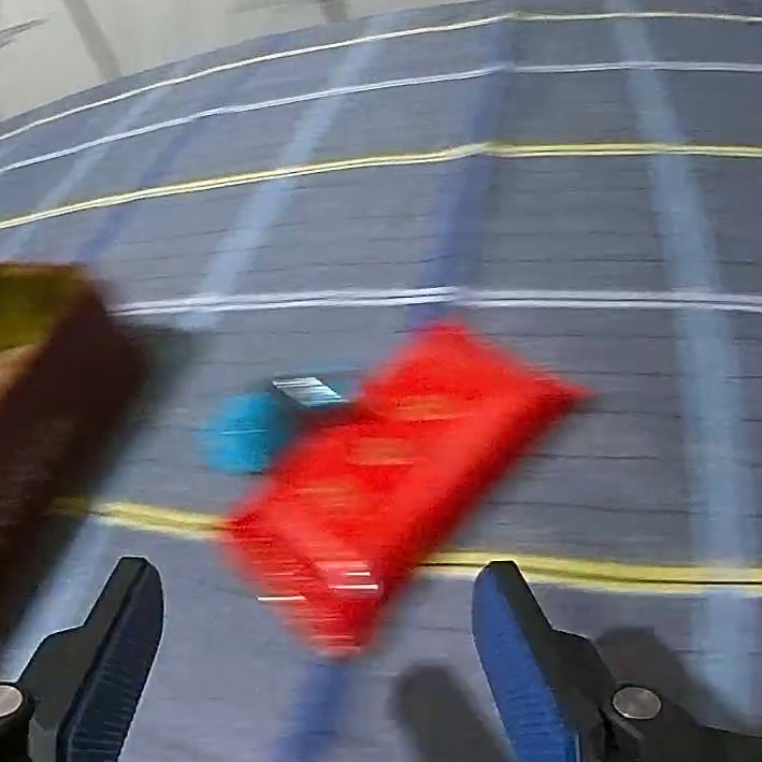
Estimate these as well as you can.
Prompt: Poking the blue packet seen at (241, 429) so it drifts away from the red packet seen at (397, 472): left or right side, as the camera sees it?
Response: right

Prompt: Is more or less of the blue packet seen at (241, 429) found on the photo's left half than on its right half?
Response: more

